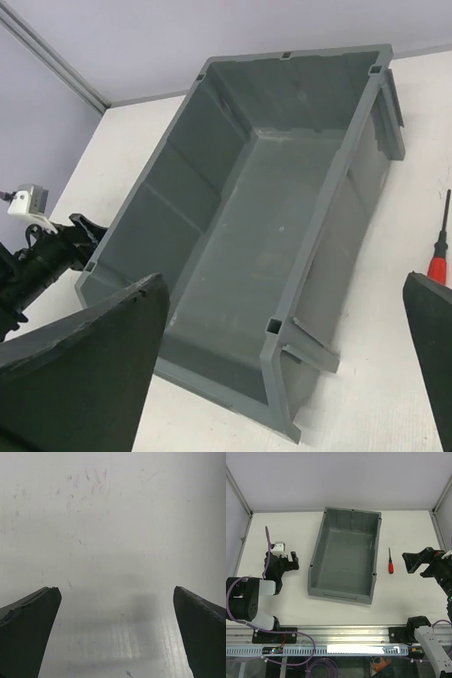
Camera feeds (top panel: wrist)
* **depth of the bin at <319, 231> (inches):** 15.2
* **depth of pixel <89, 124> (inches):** 43.9
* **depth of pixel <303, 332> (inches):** 15.4
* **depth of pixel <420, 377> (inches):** 16.6
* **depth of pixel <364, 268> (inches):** 20.3
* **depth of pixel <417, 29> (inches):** 25.1
